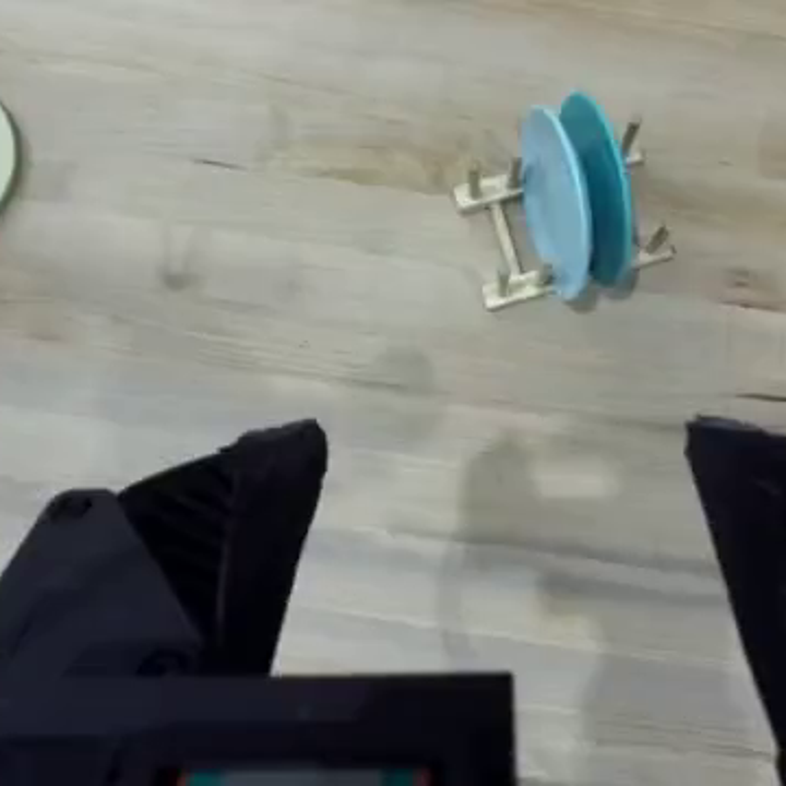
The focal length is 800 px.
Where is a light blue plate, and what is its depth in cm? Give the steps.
Pixel: (557, 188)
Edges: (543, 108), (570, 296)
Span in the image = √((570 - 543)² + (296 - 108)²) = 190 px
True span ≈ 10.7 cm
Depth = focal length × true span / span in the image = 800 × 10.7 / 190 = 45.1 cm
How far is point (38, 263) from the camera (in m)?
0.532
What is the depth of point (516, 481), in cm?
52.1
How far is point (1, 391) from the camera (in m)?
0.524
